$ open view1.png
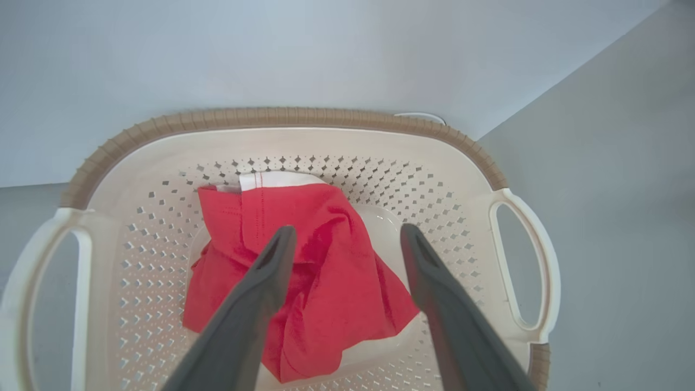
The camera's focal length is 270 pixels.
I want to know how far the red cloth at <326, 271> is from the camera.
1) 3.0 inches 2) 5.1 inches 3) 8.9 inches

3

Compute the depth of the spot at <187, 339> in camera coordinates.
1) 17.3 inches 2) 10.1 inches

2

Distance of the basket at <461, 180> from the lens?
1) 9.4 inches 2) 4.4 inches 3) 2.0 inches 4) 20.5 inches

1

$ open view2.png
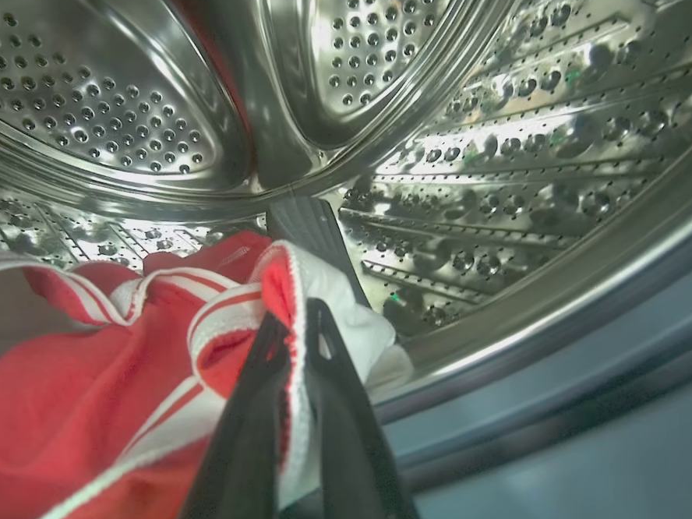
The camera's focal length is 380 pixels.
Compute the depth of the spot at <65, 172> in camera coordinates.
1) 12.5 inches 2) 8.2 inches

1

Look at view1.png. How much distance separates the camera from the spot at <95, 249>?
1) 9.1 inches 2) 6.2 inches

2

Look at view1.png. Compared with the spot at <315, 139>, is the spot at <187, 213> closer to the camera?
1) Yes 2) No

2

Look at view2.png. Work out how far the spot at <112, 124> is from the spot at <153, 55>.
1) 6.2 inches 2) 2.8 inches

2

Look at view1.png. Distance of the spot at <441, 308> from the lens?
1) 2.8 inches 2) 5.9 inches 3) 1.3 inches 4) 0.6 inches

1

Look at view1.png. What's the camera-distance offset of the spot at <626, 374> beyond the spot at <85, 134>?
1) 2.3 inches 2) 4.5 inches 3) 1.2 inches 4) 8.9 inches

4

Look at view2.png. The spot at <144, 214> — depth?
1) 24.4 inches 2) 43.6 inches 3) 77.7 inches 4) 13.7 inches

4

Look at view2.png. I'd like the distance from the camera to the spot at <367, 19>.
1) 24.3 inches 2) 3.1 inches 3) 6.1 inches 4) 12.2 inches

4

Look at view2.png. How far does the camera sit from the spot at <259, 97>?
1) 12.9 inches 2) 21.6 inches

1

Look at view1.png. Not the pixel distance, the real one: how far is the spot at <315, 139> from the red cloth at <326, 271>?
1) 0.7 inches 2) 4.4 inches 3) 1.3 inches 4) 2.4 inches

2

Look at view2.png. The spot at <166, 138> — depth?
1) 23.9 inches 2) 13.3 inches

2

